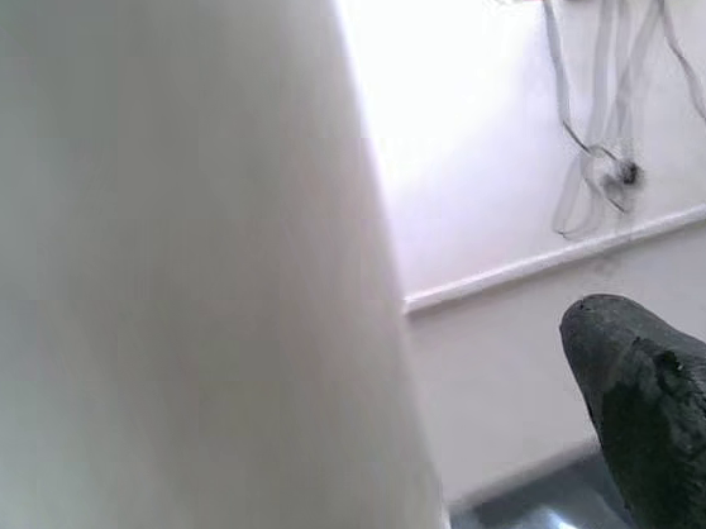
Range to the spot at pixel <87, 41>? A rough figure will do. About 9 cm.
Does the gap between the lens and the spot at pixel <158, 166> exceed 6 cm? Yes.
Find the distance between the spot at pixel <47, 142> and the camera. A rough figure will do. About 9 cm.
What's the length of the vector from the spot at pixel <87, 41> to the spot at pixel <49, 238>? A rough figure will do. About 4 cm.
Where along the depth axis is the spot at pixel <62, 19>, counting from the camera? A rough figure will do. About 9 cm.
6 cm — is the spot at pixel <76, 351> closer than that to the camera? No.
